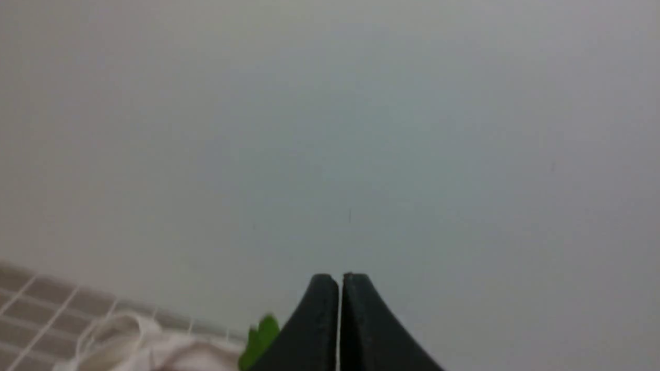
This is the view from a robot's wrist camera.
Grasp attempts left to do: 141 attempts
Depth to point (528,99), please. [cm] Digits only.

46.3

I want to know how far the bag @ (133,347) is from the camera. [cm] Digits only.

38.9

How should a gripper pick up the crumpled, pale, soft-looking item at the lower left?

Pinch a raised fold and lift gently.

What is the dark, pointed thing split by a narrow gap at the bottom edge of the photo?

It is the gripper, with its two black fingers nearly closed.

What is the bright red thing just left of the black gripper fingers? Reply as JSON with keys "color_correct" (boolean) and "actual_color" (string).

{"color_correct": false, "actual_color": "green"}

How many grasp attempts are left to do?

141 attempts

